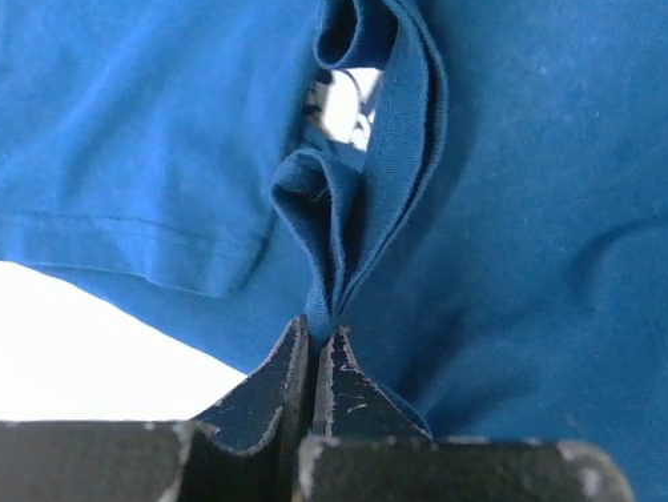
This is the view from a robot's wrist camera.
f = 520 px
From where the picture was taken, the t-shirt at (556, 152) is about 6.6 inches away.
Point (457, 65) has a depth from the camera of 6.9 inches.
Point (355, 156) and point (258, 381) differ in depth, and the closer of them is point (258, 381).
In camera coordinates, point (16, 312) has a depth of 10.5 inches.
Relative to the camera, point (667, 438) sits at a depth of 6.3 inches.
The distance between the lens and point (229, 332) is 8.7 inches.
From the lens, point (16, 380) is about 10.5 inches away.
